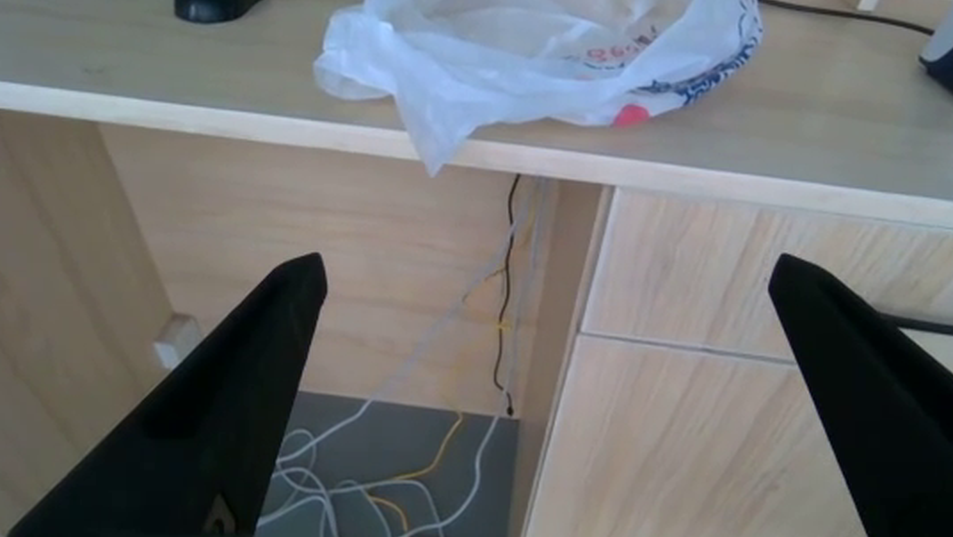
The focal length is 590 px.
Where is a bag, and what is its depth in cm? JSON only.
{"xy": [500, 72], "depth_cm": 33.1}
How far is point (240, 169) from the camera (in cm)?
95.9
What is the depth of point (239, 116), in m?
0.360
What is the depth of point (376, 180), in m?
0.948
